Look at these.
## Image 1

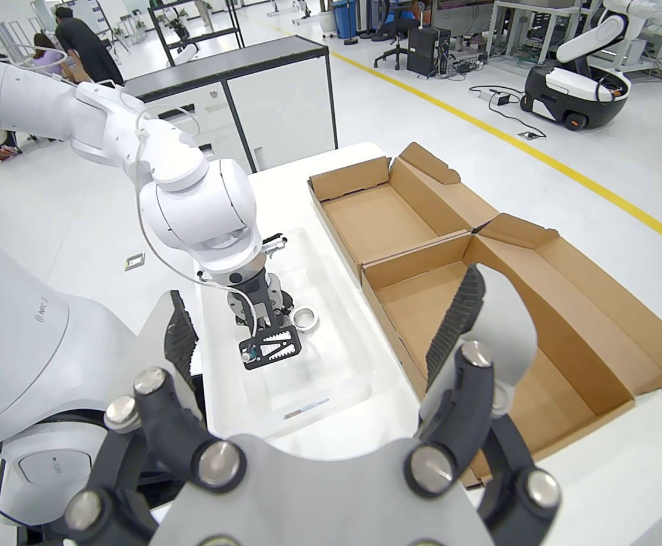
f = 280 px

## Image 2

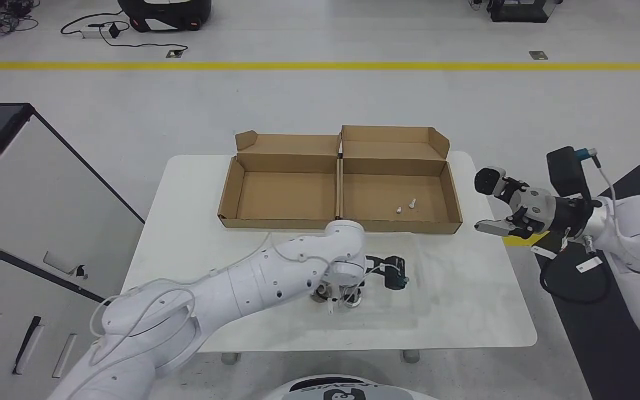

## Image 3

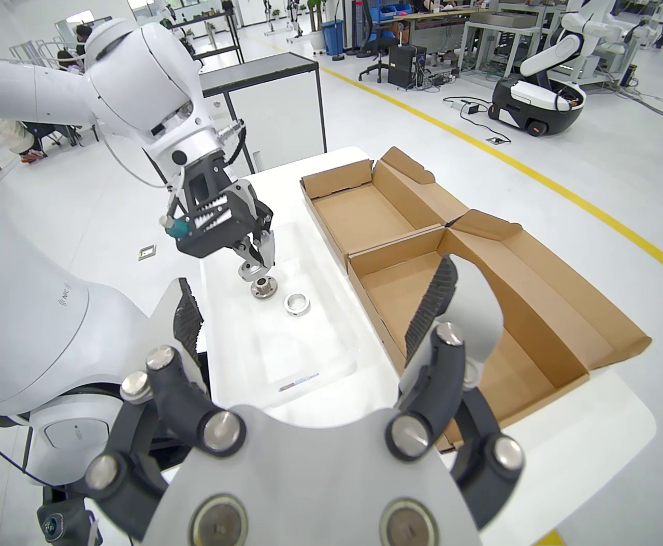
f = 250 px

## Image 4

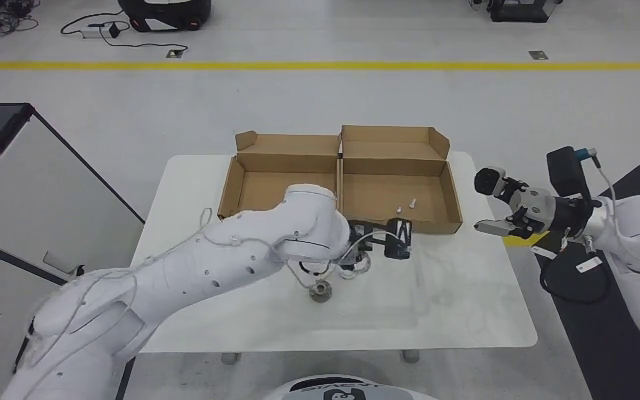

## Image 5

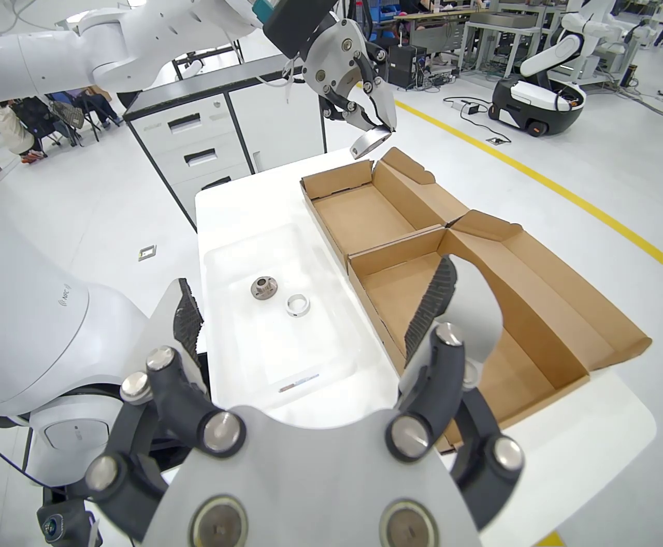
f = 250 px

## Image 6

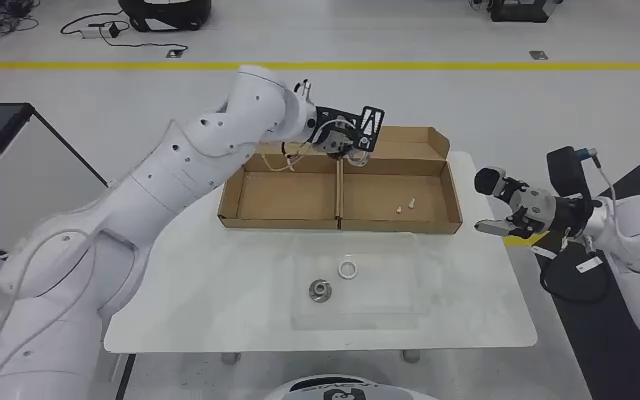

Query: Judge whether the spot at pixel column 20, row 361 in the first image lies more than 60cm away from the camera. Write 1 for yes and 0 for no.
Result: 0
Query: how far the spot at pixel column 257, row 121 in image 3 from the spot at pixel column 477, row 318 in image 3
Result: Around 114.8cm.
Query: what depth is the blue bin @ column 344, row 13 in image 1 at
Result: About 429.8cm from the camera.
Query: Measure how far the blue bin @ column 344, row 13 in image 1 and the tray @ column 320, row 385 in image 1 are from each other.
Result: It's about 579.3cm.
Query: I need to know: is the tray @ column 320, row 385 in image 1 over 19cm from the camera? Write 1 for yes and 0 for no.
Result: 1
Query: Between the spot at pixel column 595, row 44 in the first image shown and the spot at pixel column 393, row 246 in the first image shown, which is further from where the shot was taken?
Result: The spot at pixel column 595, row 44 in the first image shown is the more distant one.
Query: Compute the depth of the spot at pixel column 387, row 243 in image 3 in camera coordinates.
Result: The camera is 48.4cm from the spot at pixel column 387, row 243 in image 3.
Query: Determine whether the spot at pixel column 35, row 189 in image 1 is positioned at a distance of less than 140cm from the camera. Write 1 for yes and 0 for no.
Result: 0
